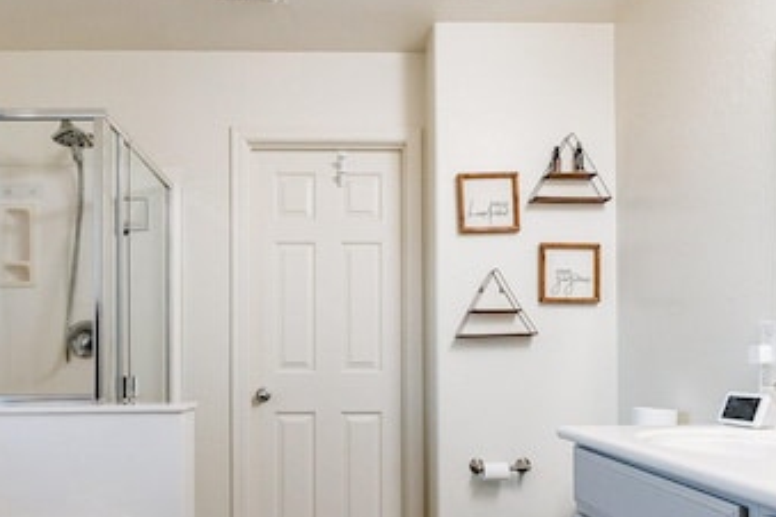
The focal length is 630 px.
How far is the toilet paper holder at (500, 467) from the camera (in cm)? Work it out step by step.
Edges: (469, 468), (531, 468)
True span ≈ 24.5 cm
Span in the image = 531 − 469 = 62 px
Distance = focal length × true span / span in the image = 630 × 24.5 / 62 = 249.0 cm
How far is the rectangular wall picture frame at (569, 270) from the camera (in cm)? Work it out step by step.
Edges: (538, 273), (601, 273)
True span ≈ 25.1 cm
Span in the image = 601 − 538 = 63 px
Distance = focal length × true span / span in the image = 630 × 25.1 / 63 = 251.0 cm
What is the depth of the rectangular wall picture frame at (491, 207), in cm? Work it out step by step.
Edges: (456, 203), (520, 203)
True span ≈ 25.3 cm
Span in the image = 520 − 456 = 64 px
Distance = focal length × true span / span in the image = 630 × 25.3 / 64 = 249.0 cm
